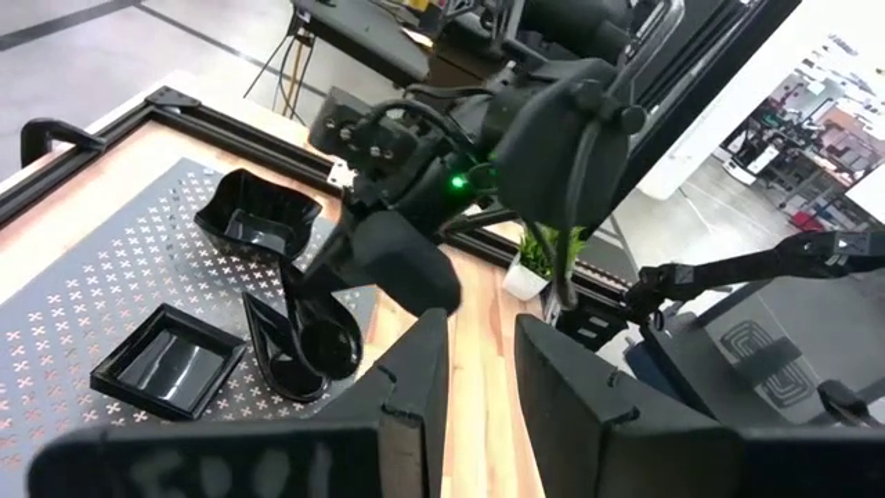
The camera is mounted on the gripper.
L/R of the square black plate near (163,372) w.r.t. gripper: Left
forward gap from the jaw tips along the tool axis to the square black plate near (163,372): 13.9cm
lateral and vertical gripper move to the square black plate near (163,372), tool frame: Left: 18.8cm, down: 11.0cm
